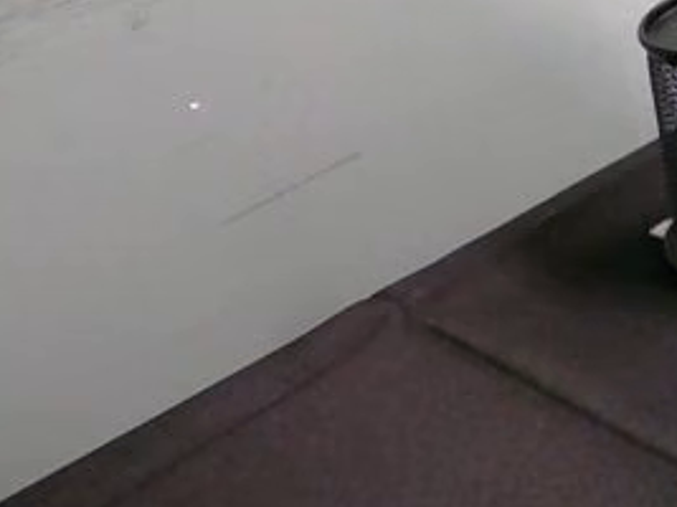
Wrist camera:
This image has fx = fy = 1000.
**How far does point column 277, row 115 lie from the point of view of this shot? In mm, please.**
724 millimeters.

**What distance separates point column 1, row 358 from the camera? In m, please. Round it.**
0.68 meters.

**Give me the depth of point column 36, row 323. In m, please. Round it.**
0.69 meters.

